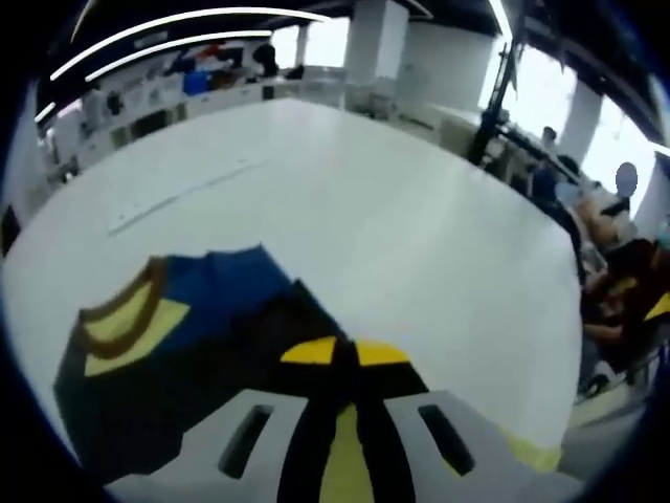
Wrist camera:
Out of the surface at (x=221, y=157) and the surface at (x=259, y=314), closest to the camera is the surface at (x=259, y=314).
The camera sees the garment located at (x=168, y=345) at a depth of 12 cm.
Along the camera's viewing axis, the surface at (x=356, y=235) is 24 cm out.
